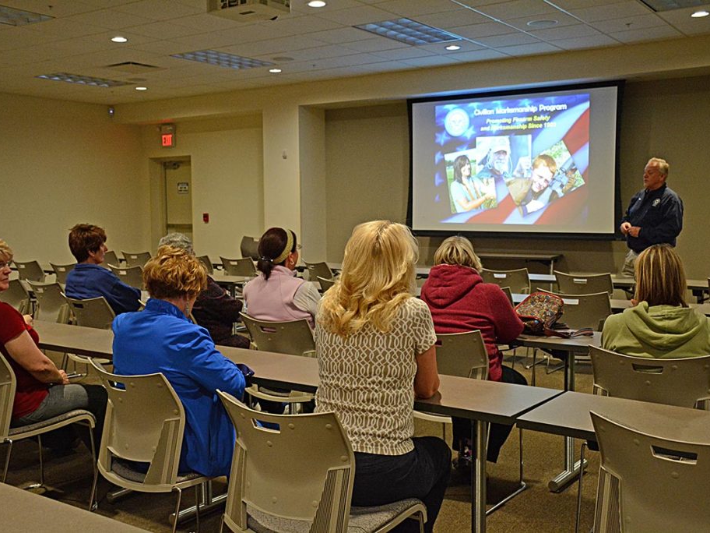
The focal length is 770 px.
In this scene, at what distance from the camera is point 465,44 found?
8142 mm

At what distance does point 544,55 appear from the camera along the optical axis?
348 inches

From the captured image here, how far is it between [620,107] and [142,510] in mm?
7148

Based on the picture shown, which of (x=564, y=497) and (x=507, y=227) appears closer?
(x=564, y=497)

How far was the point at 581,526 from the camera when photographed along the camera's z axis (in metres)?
3.29

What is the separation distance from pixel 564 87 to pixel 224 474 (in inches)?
294

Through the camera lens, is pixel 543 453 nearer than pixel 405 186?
Yes

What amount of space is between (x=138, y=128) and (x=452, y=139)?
20.3 ft

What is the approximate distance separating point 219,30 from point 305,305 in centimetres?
412

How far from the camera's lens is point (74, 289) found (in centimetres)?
514

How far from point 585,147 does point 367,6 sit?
364cm

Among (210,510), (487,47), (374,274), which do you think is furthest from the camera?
(487,47)

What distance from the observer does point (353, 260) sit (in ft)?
8.12

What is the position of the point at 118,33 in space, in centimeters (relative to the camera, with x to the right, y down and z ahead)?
(-229, -226, 745)

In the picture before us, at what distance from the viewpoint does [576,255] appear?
374 inches

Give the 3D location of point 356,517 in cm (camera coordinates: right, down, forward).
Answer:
(0, 73, 225)

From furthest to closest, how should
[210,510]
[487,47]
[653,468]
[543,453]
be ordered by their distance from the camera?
[487,47], [543,453], [210,510], [653,468]

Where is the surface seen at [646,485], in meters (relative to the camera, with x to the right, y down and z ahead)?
(0.74, 0.55, 1.97)

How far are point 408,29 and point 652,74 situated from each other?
2815mm

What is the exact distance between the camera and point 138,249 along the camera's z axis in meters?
13.5

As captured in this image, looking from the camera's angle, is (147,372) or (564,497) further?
(564,497)

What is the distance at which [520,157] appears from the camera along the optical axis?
31.0 feet

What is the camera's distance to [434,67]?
9577mm
